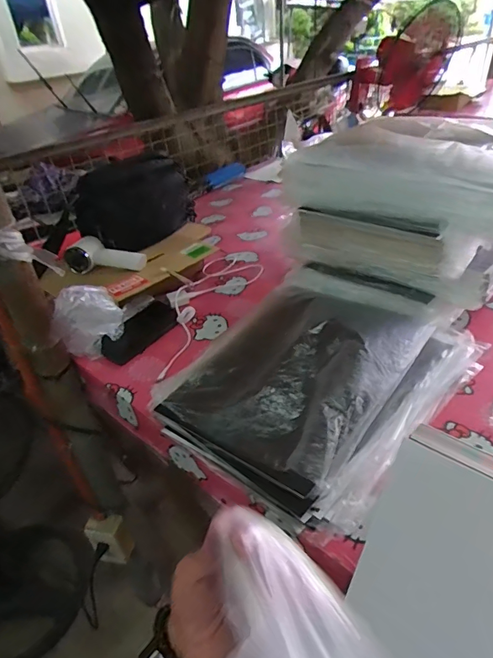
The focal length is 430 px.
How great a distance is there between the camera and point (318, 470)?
18.57 inches

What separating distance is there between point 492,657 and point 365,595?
0.100 metres

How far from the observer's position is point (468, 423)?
0.578 meters

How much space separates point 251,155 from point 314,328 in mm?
1399

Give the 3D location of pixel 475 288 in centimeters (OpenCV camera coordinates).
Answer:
(35.2, -6.3, 66.9)

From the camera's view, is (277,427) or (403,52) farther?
(403,52)

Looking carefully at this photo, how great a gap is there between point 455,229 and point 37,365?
2.350 feet

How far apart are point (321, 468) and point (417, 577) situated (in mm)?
135

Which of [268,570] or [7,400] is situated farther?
[7,400]

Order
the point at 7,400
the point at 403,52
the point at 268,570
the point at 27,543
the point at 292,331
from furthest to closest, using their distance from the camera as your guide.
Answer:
the point at 403,52, the point at 27,543, the point at 7,400, the point at 292,331, the point at 268,570

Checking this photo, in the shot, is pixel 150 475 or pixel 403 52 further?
pixel 403 52

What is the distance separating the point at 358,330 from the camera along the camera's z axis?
0.605 metres

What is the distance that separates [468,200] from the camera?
59.9cm

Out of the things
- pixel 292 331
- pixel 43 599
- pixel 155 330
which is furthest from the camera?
pixel 43 599

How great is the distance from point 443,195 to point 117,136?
107.6 centimetres

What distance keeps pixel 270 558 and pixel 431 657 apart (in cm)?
22.2

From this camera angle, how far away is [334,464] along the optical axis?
1.627 ft

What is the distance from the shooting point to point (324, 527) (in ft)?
1.593

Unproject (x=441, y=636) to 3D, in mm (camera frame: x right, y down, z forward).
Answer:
(159, 250, 354)

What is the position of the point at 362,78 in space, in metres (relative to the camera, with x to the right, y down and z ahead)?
(0.507, -1.098, 1.903)

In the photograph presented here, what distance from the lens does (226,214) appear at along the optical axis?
1.362 meters

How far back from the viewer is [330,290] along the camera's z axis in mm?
771

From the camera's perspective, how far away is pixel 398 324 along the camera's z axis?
2.088ft
